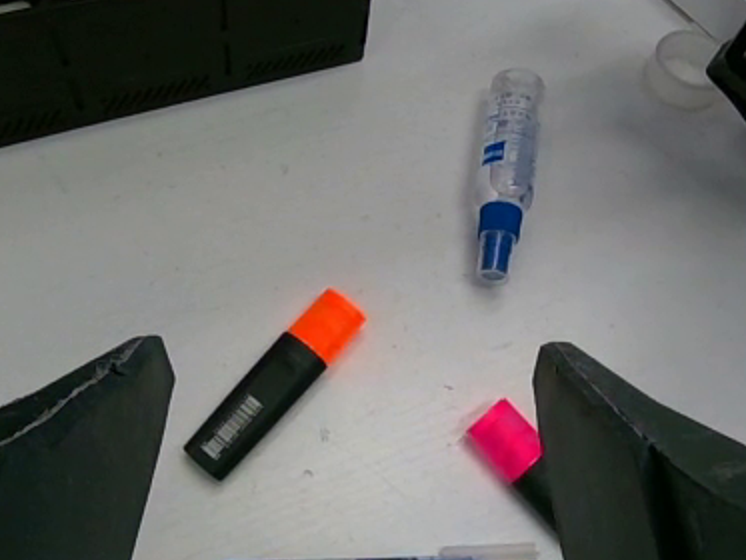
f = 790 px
(1) To bring the blue-capped bottle to the orange highlighter located at 275,383, should the robot move it toward the left or the right side of the image? Format: JSON
Solution: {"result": "left"}
(2) Would you say the pink highlighter located at 503,441 is to the right of my fingertips? Format: JSON
Solution: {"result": true}
(3) Is it true that advancing the gripper 50mm would make its fingertips overshoot the orange highlighter located at 275,383? Format: JSON
Solution: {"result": false}
(4) Taking the pink highlighter located at 503,441 as the starting point, is the blue-capped bottle up or down in the frame? Format: JSON
Solution: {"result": "up"}
